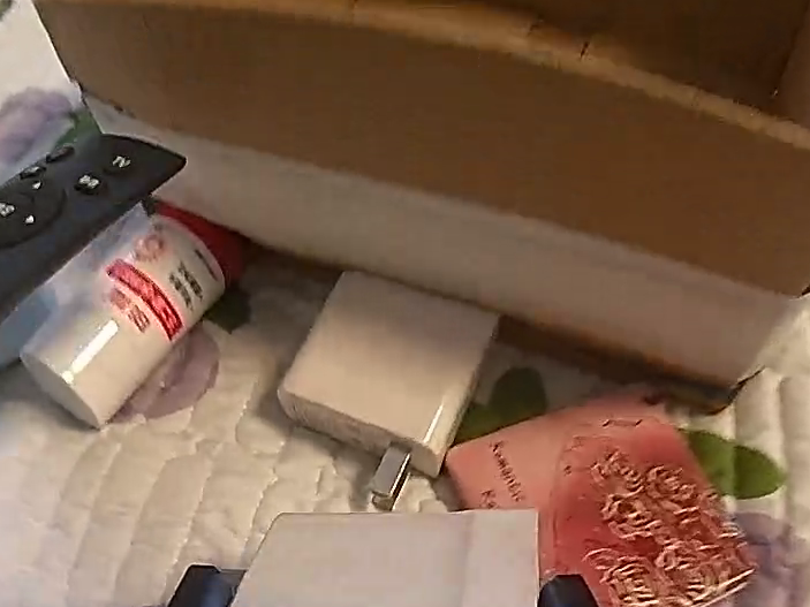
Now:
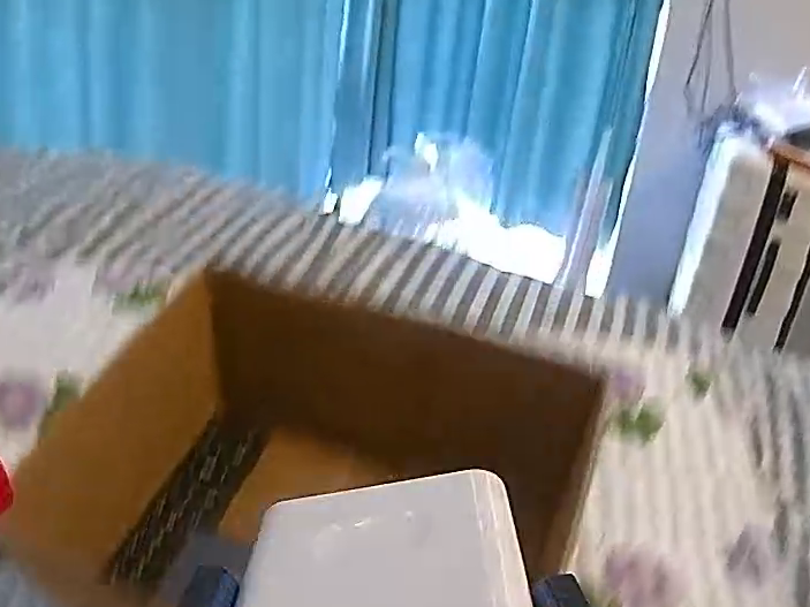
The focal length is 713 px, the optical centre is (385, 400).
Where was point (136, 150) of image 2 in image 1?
out of view
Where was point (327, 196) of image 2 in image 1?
out of view
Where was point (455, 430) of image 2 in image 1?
out of view
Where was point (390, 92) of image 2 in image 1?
out of view
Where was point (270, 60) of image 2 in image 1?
out of view
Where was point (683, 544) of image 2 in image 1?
out of view
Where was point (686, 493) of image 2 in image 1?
out of view
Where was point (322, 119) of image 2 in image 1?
out of view
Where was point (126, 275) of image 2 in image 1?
out of view
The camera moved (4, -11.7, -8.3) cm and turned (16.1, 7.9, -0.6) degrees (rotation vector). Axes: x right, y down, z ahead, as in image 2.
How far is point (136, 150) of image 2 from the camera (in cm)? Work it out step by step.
In image 1: out of view, so can't triangulate
Depth by eye ≈ 139.1 cm
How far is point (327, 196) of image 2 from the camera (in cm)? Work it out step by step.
In image 1: out of view, so can't triangulate
Depth by eye ≈ 231.8 cm
